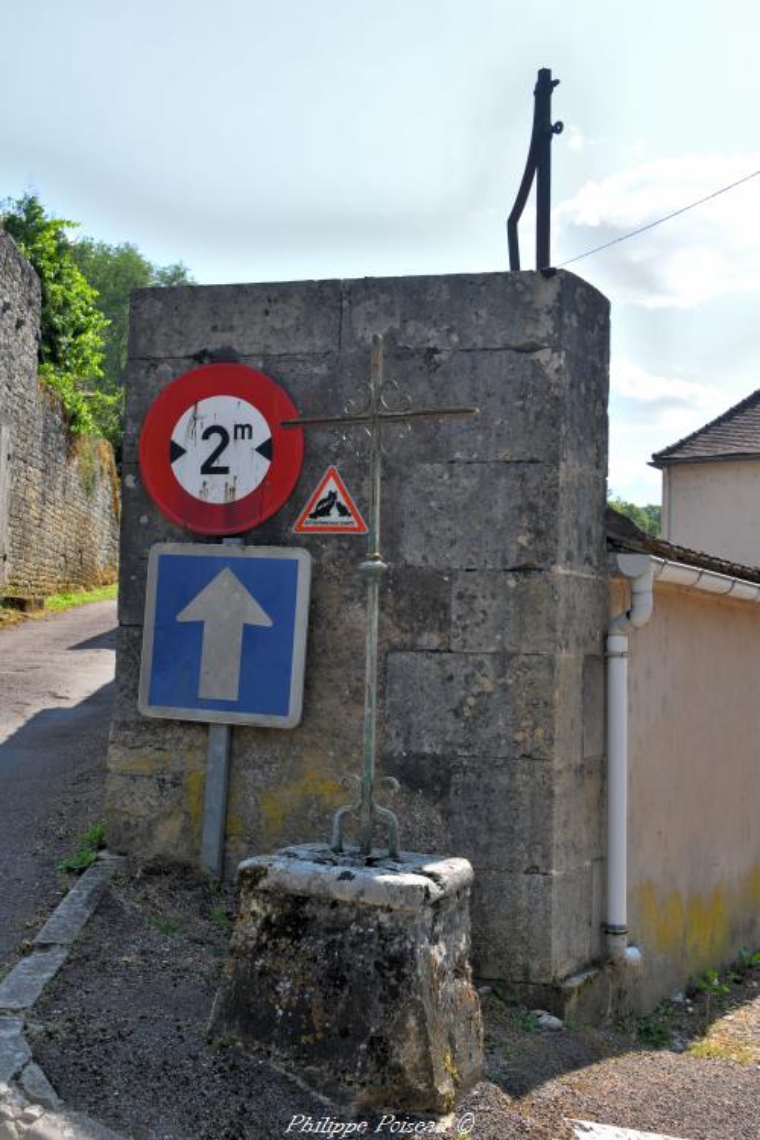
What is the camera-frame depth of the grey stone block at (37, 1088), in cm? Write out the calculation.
Opposite edges: (28, 1062), (57, 1108)
Real size across the view ≈ 16.0 cm
Apparent size = √((57 − 28)² + (1108 − 1062)²) = 54 px
Focal length ≈ 1140 px
Distance = focal length × real size ÷ apparent size = 1140 × 16.0 ÷ 54 = 337.8 cm
